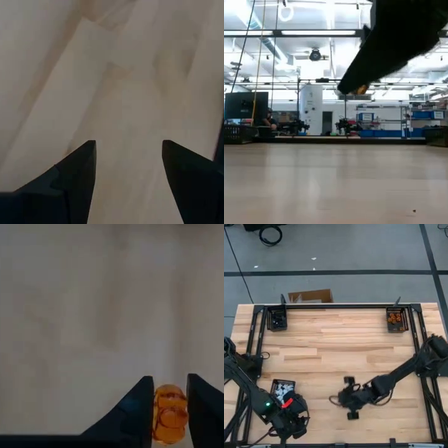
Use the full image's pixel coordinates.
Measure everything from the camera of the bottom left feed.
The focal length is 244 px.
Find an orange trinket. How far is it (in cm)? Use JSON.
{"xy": [170, 414], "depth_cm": 9.4}
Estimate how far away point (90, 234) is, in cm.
22.9
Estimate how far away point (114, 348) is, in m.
0.187
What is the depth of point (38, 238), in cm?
22.4
